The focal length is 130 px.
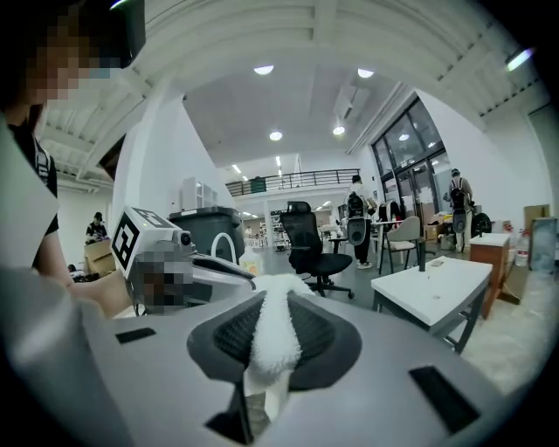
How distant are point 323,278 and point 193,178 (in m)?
2.465

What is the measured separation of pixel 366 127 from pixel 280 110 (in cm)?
352.6

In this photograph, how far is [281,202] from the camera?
238.04 inches

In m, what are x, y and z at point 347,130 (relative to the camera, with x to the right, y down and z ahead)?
(3.139, -4.413, 4.834)

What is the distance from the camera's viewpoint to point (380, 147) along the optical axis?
4430 mm

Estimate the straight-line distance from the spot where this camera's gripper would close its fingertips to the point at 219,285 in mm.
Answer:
52

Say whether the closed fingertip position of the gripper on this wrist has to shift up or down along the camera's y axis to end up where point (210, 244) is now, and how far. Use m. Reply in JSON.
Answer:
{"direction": "down", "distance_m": 0.073}

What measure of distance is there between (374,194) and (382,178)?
31.63 inches

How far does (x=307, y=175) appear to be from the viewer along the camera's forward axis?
6057 millimetres

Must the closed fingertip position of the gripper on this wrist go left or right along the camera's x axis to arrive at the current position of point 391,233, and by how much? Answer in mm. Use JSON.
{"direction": "right", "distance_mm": 1369}

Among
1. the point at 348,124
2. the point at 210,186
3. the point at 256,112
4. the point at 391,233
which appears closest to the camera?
the point at 391,233

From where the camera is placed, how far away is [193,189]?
1928mm

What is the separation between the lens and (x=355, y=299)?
1171 mm

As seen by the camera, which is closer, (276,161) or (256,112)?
(256,112)

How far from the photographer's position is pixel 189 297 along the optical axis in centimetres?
11.2

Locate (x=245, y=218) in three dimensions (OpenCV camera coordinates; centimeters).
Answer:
(-156.4, -40.3, 624.2)

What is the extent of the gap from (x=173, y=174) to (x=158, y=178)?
1.189 feet

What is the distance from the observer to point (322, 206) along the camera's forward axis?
19.991 ft

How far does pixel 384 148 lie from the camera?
422.3cm

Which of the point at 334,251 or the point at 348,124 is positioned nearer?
the point at 334,251

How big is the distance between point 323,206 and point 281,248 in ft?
9.574

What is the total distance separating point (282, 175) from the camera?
240.04 inches

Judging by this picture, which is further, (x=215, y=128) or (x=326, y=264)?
(x=215, y=128)

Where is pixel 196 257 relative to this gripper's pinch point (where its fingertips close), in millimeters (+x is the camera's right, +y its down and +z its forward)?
(-105, -11, 54)

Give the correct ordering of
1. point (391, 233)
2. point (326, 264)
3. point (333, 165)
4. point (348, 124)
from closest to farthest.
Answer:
point (326, 264) → point (391, 233) → point (348, 124) → point (333, 165)

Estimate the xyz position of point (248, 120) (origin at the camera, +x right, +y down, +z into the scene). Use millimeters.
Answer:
(-1093, -3894, 4012)

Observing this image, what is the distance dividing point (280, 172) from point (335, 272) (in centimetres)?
599.1
